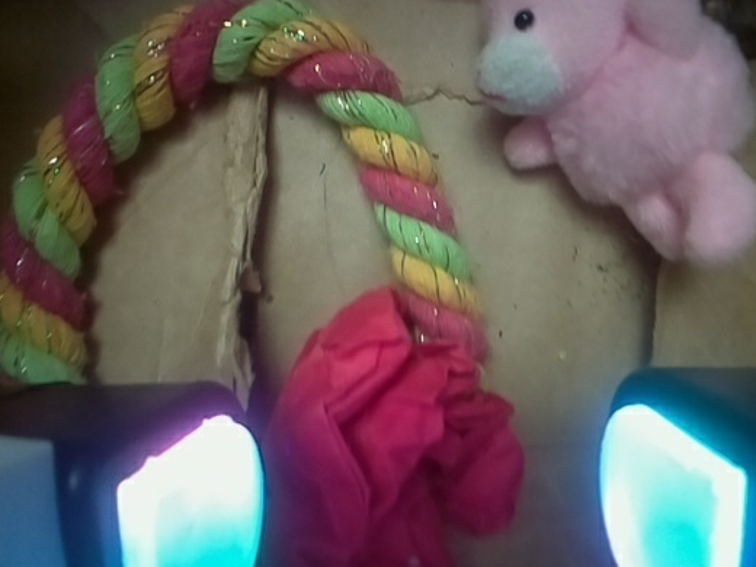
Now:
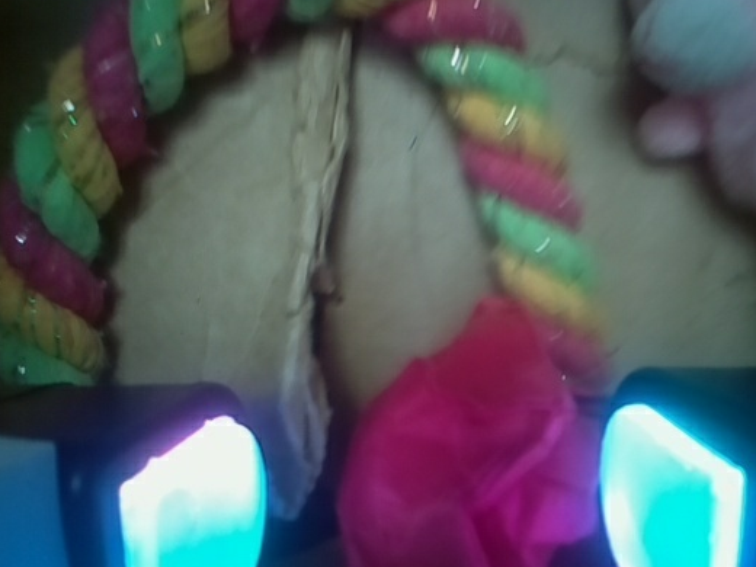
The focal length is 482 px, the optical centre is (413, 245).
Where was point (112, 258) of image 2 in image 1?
[91, 277]
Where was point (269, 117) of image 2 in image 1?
[208, 157]
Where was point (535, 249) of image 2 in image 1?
[412, 246]
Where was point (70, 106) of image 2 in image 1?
[54, 160]
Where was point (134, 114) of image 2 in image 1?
[102, 163]
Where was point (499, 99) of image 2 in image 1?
[375, 130]
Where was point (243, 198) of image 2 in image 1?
[190, 221]
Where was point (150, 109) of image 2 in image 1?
[115, 158]
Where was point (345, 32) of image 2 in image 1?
[262, 88]
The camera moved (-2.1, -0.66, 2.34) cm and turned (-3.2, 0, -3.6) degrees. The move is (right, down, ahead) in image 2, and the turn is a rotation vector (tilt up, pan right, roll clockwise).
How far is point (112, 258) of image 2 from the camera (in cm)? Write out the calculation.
Match in image 1: (91, 277)
Lens distortion: too large to triangulate
Depth by eye ≈ 8.9 cm
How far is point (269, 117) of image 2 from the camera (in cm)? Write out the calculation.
Match in image 1: (208, 157)
Lens distortion: small
Corrected for the turn = (208, 157) rotated by (3.2, 0, 3.6) degrees = (212, 116)
Disparity in x = 212 - 269 = -57 px
Pixels from centre = 212 - 413 = -201 px
Depth = (focal length * move right - pixels from centre * move ahead) / disparity = (482 * (-2.1) - (-201) * 2.34) / (-57) = (-1012.2 - (-470.34)) / (-57) = -541.86 / (-57) = 9.5 cm
